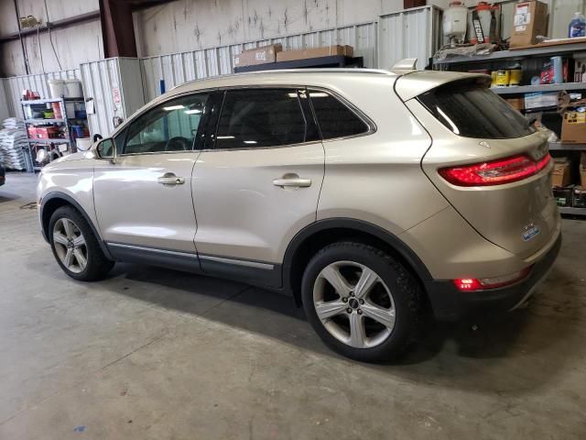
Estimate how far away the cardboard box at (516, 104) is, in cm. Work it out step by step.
Endpoints: (506, 100), (523, 100)
Real span ≈ 20.3 cm
Apparent span = 523 - 506 = 17 px
Focal length ≈ 450 px
Distance = focal length * real span / apparent span = 450 * 20.3 / 17 = 537.4 cm
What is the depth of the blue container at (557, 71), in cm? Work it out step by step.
Endpoints: (556, 56), (559, 83)
Real span ≈ 29.7 cm
Apparent span = sqrt((559 - 556)^2 + (83 - 56)^2) = 27 px
Distance = focal length * real span / apparent span = 450 * 29.7 / 27 = 495.0 cm
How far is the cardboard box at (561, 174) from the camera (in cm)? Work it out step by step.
Endpoints: (561, 157), (561, 187)
Real span ≈ 33.5 cm
Apparent span = 187 - 157 = 30 px
Distance = focal length * real span / apparent span = 450 * 33.5 / 30 = 502.5 cm
